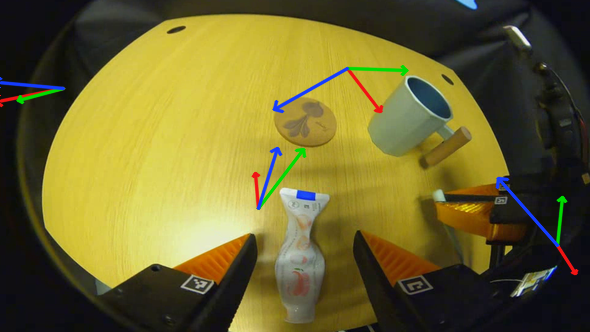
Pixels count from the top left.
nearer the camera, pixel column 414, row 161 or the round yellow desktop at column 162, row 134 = The round yellow desktop at column 162, row 134.
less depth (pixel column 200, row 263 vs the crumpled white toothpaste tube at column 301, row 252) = Pixel column 200, row 263.
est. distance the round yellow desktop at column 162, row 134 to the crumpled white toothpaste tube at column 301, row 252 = 0.218 m.
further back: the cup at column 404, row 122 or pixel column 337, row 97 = Pixel column 337, row 97.
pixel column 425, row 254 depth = 0.186 m.
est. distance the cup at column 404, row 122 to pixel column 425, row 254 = 0.194 m.
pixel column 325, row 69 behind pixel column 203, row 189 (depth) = 0.131 m.
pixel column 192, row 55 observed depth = 0.275 m.
